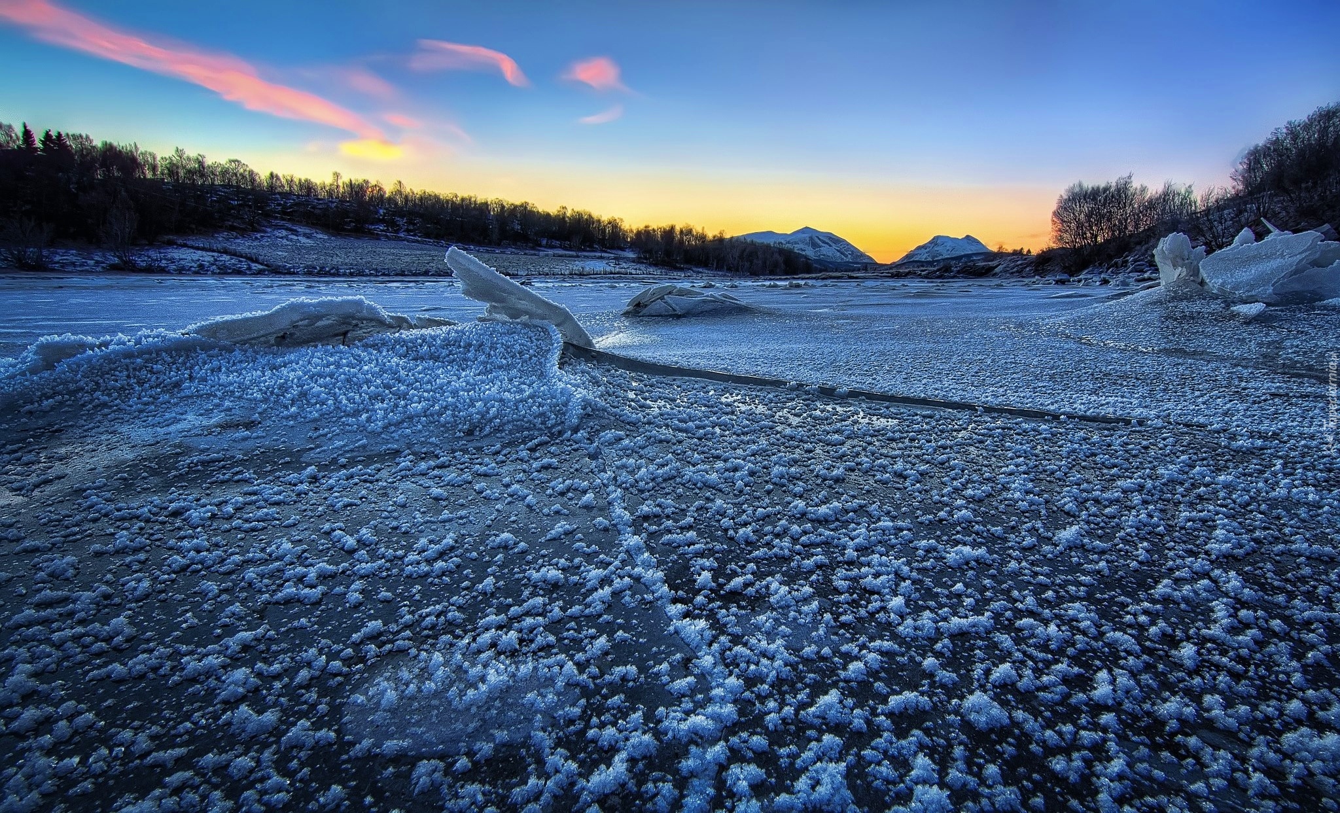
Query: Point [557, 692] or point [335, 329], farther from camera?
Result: Point [335, 329] is further away.
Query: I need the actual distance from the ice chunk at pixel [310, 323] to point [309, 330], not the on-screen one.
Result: 0.03 meters or so.
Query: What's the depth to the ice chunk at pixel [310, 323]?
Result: Maybe 3.05 meters.
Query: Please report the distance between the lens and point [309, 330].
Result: It's roughly 3.04 meters from the lens.
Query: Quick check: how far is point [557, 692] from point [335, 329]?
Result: 2.44 meters
